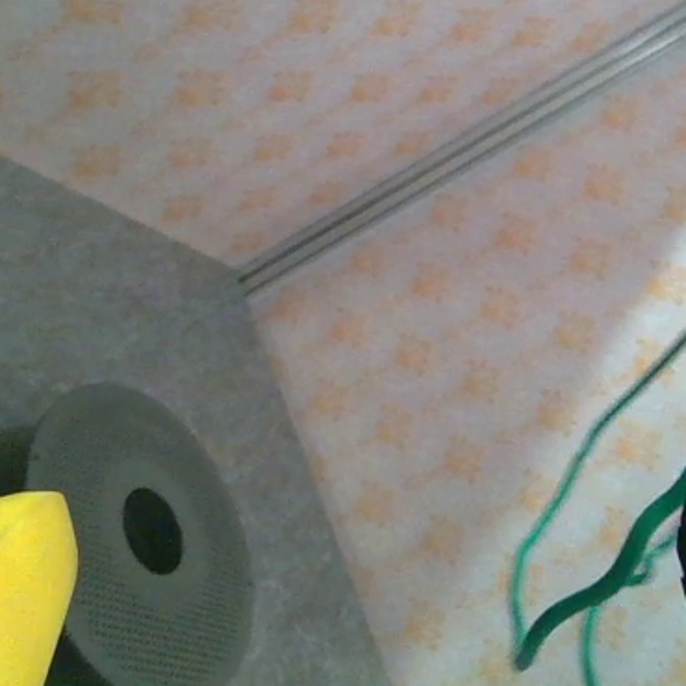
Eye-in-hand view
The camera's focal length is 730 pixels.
the grey spool at pixel (156, 622) offset from fingertips = left by 0.126 meters / down by 0.292 meters / forward by 0.204 meters
